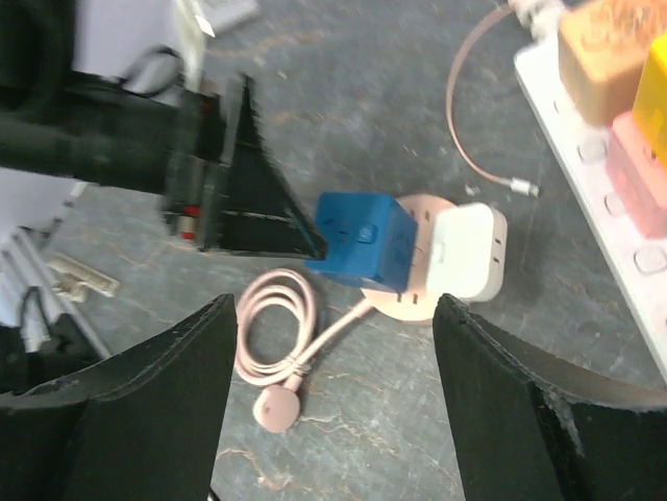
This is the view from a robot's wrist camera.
Between the adapter located at (x=466, y=251) and the cube located at (x=364, y=239), the distance is 0.069 m.
The point at (x=227, y=203) lies at a distance from the point at (x=361, y=223) of about 0.097 m.
When the adapter located at (x=466, y=251) and the point at (x=182, y=271) are compared by camera distance, the farther is the point at (x=182, y=271).
The depth of the point at (x=386, y=36) is 0.456 m.
Going straight from the point at (x=451, y=472) to the point at (x=501, y=33) covers 0.365 m.
In camera coordinates, the cube located at (x=364, y=239) has a depth of 0.303 m.
In this image, the depth of the point at (x=94, y=378) is roughly 0.081 m.
